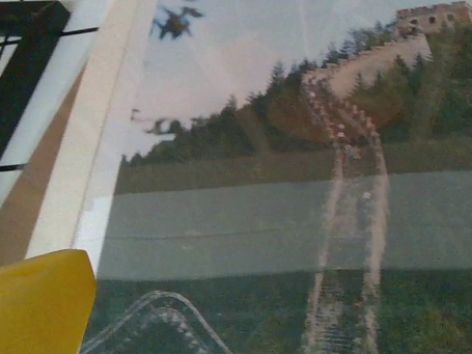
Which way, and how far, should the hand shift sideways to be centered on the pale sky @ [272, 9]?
0.4 cm left
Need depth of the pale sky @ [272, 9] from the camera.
roughly 25.5 cm
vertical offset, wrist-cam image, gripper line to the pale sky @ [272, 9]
1.9 cm up
